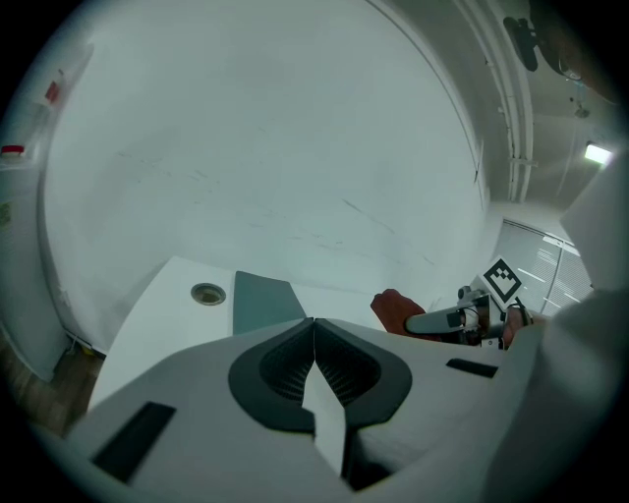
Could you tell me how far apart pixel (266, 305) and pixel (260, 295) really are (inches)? approx 1.4 inches
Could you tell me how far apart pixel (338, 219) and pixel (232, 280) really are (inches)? approx 14.7 inches
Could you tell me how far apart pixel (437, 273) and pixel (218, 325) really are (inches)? approx 59.5 inches
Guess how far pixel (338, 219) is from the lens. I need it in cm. Depth: 49.4 centimeters.
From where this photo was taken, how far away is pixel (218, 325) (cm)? Around 21.1 centimeters.
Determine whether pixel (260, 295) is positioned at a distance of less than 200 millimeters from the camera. No.
